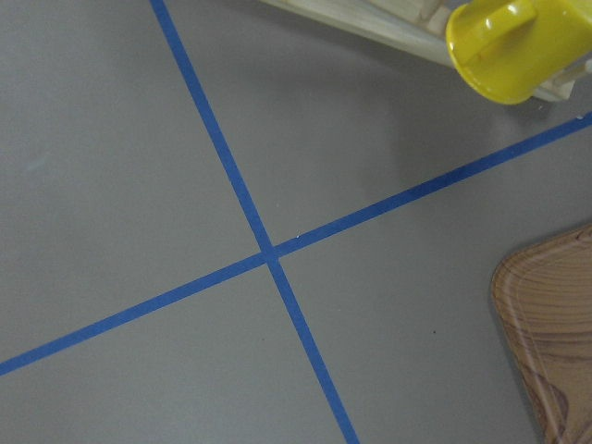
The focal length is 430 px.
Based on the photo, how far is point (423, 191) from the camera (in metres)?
0.339

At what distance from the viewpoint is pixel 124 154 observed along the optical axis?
34.1 cm

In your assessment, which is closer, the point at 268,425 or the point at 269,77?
the point at 269,77

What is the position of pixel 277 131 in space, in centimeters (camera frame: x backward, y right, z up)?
(-33.7, -1.4, 7.2)

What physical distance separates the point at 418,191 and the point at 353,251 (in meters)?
0.070

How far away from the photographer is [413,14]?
0.277m

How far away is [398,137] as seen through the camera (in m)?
0.336

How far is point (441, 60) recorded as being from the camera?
316 mm

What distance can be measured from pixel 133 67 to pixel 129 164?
7.5cm

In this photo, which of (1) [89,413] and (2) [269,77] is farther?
(1) [89,413]

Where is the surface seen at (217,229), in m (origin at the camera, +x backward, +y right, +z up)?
(-0.344, -0.063, -0.005)

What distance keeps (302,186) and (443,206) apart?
11.2 centimetres

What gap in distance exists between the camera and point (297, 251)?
0.344 metres

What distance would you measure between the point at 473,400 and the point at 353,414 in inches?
3.86

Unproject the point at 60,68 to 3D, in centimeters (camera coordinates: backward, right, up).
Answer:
(-33.6, -18.5, 12.2)

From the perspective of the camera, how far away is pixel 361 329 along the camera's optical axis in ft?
1.142

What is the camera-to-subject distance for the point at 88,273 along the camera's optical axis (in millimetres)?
349

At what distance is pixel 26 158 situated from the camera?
1.125ft

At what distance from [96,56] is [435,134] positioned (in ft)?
0.890

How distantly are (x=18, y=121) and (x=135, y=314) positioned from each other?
0.592 ft
